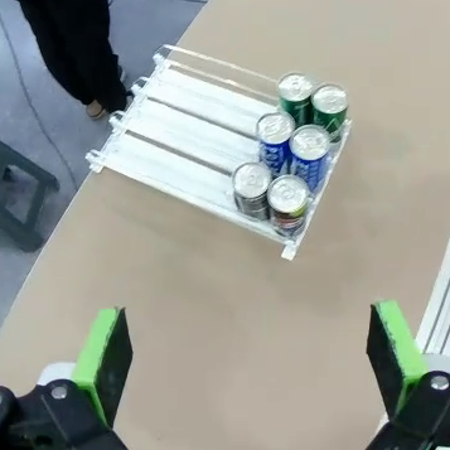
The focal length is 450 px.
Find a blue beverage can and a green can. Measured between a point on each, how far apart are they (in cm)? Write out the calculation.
Blue beverage can: at (311, 139), depth ≈ 59.1 cm
Green can: at (330, 103), depth ≈ 61.4 cm
Difference across the image ≈ 5.9 cm
Depth difference = 61.4 - 59.1 = 2.3 cm
Total distance = √(difference across the image² + depth difference²) = √(5.9² + 2.3²) = 6.3 cm
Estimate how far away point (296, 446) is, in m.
0.555
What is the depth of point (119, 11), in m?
2.204
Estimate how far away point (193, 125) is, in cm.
77.5
